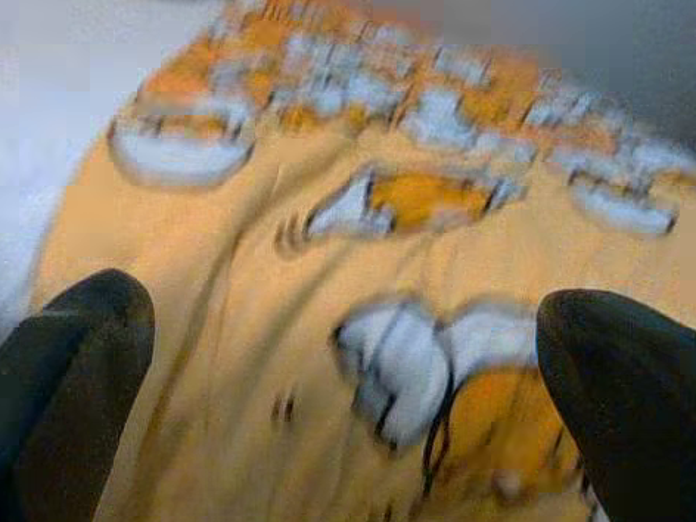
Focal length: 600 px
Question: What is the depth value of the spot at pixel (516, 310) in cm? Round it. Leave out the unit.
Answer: 49

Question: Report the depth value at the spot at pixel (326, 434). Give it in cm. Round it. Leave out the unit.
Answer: 42

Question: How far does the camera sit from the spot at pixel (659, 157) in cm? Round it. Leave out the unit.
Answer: 99

